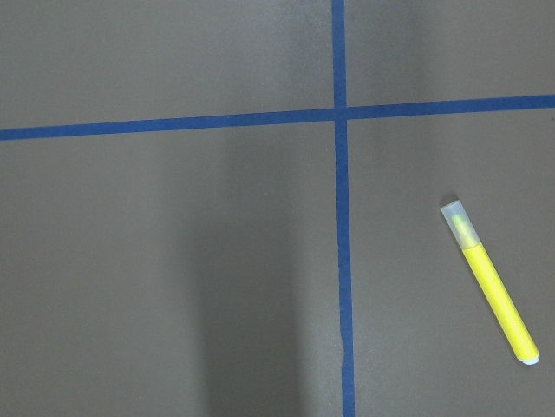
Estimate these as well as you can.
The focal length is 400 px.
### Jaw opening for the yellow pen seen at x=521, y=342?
Approximately 1.5cm.

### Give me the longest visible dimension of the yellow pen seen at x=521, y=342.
Approximately 13.5cm.

